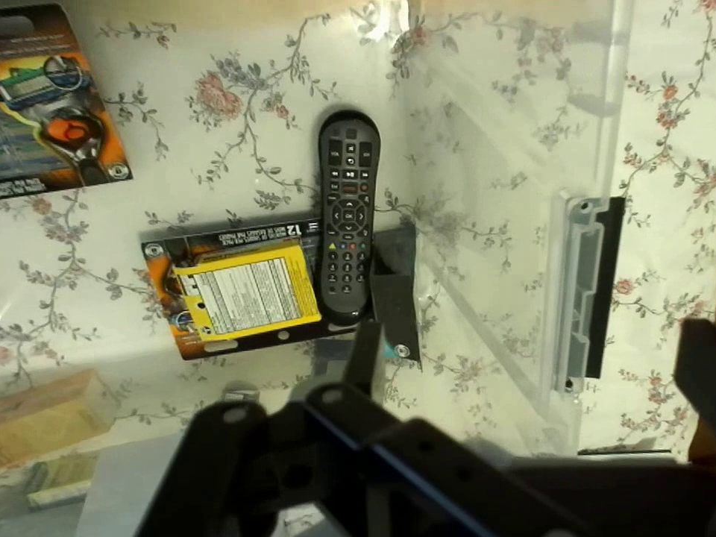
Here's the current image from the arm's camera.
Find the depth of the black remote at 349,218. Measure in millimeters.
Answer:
about 483 mm
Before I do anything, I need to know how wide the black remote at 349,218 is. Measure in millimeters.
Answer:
about 46 mm
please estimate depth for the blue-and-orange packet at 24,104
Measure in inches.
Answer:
about 15.7 in
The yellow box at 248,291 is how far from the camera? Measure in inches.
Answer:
about 19.3 in
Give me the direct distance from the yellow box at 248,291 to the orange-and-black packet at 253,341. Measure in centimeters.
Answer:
about 7.5 cm
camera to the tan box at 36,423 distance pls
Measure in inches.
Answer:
about 20.1 in
